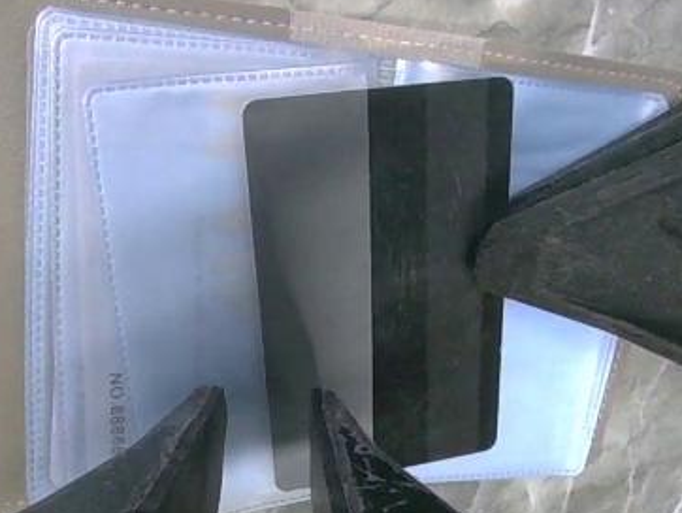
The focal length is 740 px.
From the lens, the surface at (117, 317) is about 14.6 centimetres away.
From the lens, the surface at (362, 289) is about 15.7 centimetres away.
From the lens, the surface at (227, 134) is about 14.4 centimetres away.
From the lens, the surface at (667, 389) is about 21.9 centimetres away.
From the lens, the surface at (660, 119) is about 15.0 centimetres away.
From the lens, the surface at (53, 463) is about 14.9 centimetres away.
